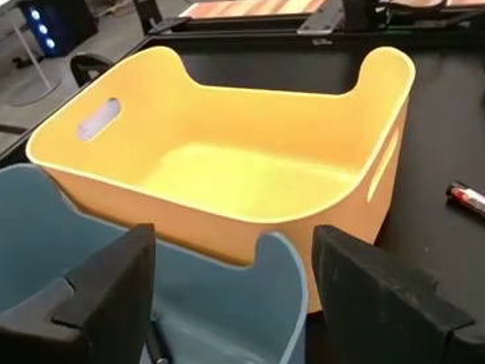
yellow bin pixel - [257, 174]
